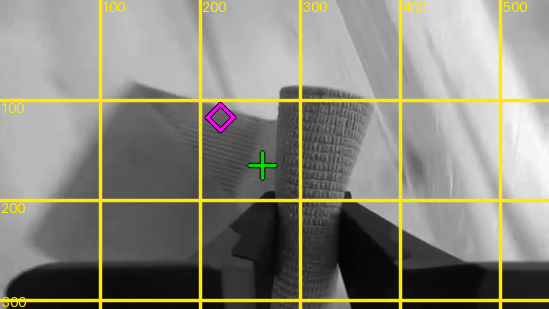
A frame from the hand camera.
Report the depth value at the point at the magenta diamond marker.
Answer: About 16.3 centimetres
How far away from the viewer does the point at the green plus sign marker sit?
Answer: About 16.1 centimetres
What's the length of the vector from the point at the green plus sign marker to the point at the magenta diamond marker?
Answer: About 3.7 centimetres
